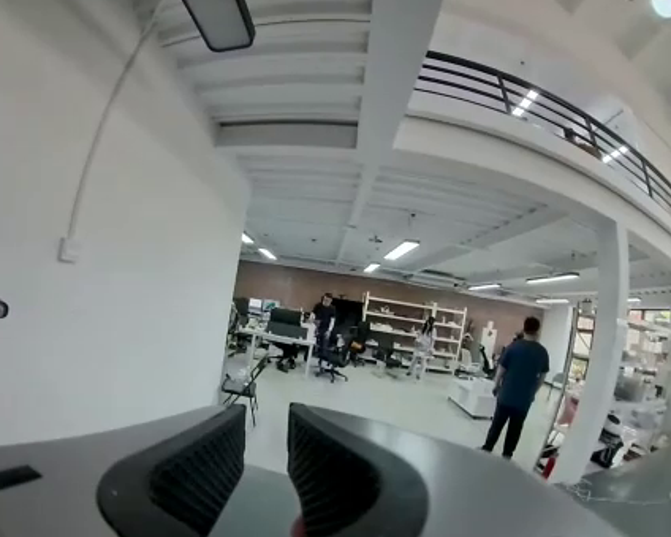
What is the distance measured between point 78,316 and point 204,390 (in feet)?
5.676

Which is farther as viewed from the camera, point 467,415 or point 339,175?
point 467,415

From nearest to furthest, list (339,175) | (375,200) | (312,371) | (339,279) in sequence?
(339,175), (375,200), (312,371), (339,279)

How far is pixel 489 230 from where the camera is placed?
3313 millimetres

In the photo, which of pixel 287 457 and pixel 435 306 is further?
pixel 435 306

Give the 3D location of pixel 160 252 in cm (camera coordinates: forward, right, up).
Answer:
(121.5, -105.9, 11.9)

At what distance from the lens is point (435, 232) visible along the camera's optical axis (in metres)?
3.758

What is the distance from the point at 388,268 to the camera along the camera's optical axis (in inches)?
223.34

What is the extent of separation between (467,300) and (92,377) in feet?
22.661

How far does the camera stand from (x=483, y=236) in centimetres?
345.9

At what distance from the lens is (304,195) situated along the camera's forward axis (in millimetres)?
3121

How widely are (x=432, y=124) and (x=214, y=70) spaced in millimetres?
1530

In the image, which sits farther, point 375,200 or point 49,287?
point 375,200

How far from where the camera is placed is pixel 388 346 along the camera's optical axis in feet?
19.741

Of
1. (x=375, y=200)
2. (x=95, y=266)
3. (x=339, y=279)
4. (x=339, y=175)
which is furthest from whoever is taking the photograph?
(x=339, y=279)

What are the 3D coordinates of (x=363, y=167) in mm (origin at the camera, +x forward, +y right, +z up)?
(2209, 279, 932)

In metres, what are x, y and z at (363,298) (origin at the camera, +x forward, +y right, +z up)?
(5.619, 0.648, -0.686)

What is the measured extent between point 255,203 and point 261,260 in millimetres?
2185

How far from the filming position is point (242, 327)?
175.16 inches

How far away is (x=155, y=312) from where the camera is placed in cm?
120.5

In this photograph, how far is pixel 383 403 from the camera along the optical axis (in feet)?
12.817

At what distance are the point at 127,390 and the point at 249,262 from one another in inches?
182.50

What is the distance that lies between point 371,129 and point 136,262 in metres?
1.620
